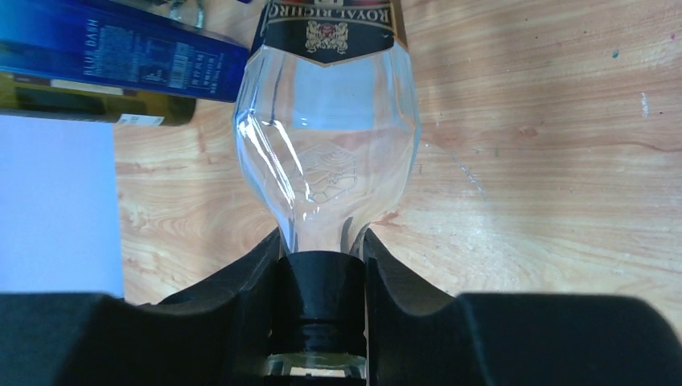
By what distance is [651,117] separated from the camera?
0.540 ft

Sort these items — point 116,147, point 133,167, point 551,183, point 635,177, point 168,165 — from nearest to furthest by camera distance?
1. point 635,177
2. point 551,183
3. point 168,165
4. point 133,167
5. point 116,147

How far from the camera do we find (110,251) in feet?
2.208

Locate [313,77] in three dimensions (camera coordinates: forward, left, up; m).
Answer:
(0.123, 0.009, 0.040)

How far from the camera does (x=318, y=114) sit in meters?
0.121

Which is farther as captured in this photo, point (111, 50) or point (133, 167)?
point (133, 167)

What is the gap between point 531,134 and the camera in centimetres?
19.8

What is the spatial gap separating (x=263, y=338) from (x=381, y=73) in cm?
9.6

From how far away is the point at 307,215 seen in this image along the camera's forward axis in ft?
0.380

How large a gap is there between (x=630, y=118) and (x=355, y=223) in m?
0.155

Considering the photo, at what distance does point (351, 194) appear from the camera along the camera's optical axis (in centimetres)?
11.7

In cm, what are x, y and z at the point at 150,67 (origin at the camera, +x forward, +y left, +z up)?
(29.7, 16.2, 10.6)

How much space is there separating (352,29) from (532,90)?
0.126 meters

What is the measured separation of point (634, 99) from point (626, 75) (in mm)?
12

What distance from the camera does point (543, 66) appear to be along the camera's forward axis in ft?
0.629

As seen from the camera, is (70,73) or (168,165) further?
(168,165)

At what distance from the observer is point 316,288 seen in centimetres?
10.5
